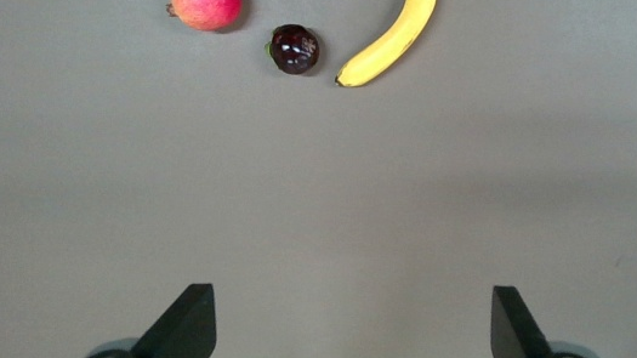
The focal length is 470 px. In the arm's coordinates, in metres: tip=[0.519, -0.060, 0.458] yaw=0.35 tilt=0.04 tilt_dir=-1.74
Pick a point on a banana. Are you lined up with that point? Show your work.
Banana: at (376, 57)
Where the gripper would land: (381, 136)
Error right in the picture ≈ -0.004 m
Error up in the picture ≈ 0.103 m
Picture right, in the arm's axes = (cos(yaw), sin(yaw)) = (cos(0.35), sin(0.35)) = (0.939, 0.343)
Picture up, in the arm's axes = (-sin(yaw), cos(yaw)) = (-0.343, 0.939)
Move = error right × picture right + error up × picture up = -0.004 × (0.939, 0.343) + 0.103 × (-0.343, 0.939) = (-0.039, 0.095) m
Goal = tip + move = (0.519, -0.060) + (-0.039, 0.095) = (0.480, 0.035) m
Distance to move = √((-0.039)² + 0.095²) = 0.103 m
Lined up (within 0.02 m)? 0.103 ≥ 0.02, so no
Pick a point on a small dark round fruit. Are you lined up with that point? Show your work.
Small dark round fruit: at (294, 47)
Where the gripper would land: (381, 136)
Error right in the picture ≈ -0.102 m
Error up in the picture ≈ 0.115 m
Picture right, in the arm's axes = (cos(yaw), sin(yaw)) = (cos(0.35), sin(0.35)) = (0.939, 0.343)
Picture up, in the arm's axes = (-sin(yaw), cos(yaw)) = (-0.343, 0.939)
Move = error right × picture right + error up × picture up = -0.102 × (0.939, 0.343) + 0.115 × (-0.343, 0.939) = (-0.135, 0.073) m
Goal = tip + move = (0.519, -0.060) + (-0.135, 0.073) = (0.384, 0.013) m
Distance to move = √((-0.135)² + 0.073²) = 0.153 m
Lined up (within 0.02 m)? 0.153 ≥ 0.02, so no
